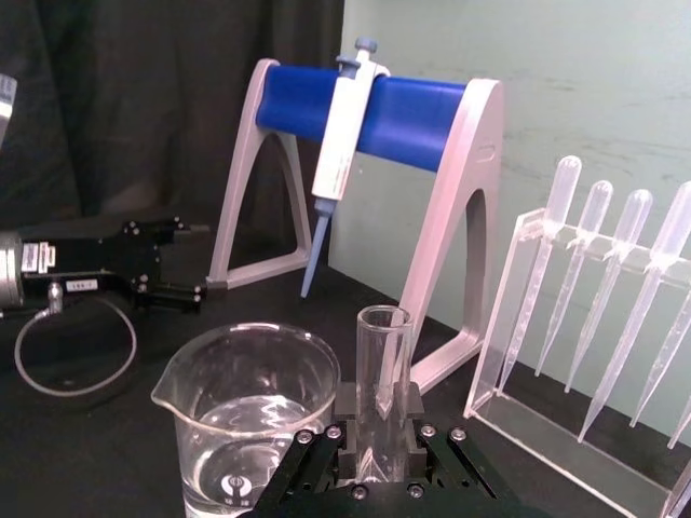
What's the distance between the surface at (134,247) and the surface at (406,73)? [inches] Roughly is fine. I'd say 25 inches.
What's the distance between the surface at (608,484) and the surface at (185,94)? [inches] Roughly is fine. I'd say 31 inches.
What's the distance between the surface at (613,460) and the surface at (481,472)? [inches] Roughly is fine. I'd say 12 inches.
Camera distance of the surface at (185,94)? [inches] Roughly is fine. 30 inches from the camera.
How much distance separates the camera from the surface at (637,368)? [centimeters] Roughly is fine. Somewhere near 67 centimeters.
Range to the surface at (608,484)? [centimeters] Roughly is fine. 33 centimeters.
